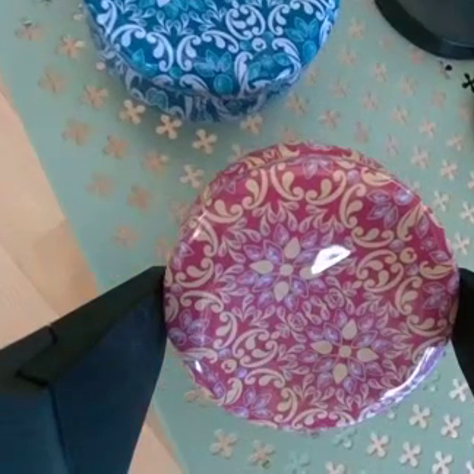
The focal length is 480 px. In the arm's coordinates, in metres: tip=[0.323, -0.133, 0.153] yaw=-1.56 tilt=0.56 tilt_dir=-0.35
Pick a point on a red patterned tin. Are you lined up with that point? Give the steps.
Red patterned tin: at (310, 284)
Where the gripper would land: (314, 287)
Offset right in the image ≈ -0.006 m
Offset up in the image ≈ 0.001 m
Image right, in the arm's axes = (cos(yaw), sin(yaw)) = (cos(-1.56), sin(-1.56)) = (0.011, -1.000)
Image up, in the arm's axes = (-sin(yaw), cos(yaw)) = (1.000, 0.011)
Move = offset right × image right + offset up × image up = -0.006 × (0.011, -1.000) + 0.001 × (1.000, 0.011) = (0.001, 0.006) m
Goal = tip + move = (0.323, -0.133) + (0.001, 0.006) = (0.324, -0.127) m
Length of the move = √(0.001² + 0.006²) = 0.006 m
Lined up (within 0.02 m)? 0.006 < 0.02, so yes
